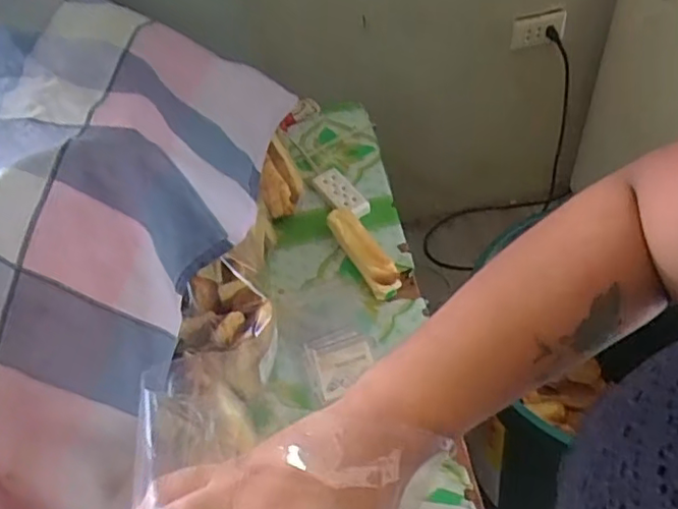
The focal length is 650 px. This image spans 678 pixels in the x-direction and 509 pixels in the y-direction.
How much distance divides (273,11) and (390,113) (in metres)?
0.41

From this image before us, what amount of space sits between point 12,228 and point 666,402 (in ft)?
1.49

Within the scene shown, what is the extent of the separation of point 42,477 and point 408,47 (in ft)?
3.48

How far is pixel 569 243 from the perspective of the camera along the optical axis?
1.107 feet

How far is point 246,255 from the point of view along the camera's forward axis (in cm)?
88.0

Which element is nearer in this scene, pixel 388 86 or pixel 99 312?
pixel 99 312

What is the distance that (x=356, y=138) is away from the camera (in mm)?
1050

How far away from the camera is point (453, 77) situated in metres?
1.39

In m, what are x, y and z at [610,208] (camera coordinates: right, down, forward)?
(0.143, -0.024, 0.340)

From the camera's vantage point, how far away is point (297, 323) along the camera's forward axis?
0.84m

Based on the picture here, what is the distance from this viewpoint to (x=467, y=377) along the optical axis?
0.31m

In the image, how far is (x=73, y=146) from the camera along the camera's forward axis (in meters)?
0.53

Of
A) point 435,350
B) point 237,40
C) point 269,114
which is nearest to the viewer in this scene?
point 435,350

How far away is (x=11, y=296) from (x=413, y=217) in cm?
137.2

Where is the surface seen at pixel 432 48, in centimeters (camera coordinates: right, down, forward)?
(18.6, -41.2, 129.0)

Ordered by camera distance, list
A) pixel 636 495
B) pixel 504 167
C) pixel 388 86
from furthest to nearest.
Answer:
pixel 504 167
pixel 388 86
pixel 636 495

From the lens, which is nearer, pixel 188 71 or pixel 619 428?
pixel 619 428

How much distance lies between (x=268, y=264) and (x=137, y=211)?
0.34 m

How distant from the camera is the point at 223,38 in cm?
128.8

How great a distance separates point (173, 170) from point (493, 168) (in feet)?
3.91

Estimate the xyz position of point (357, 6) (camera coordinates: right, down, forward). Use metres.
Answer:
(0.034, -0.451, 1.176)

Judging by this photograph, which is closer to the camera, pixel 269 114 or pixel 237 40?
pixel 269 114

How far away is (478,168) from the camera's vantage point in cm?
164.0
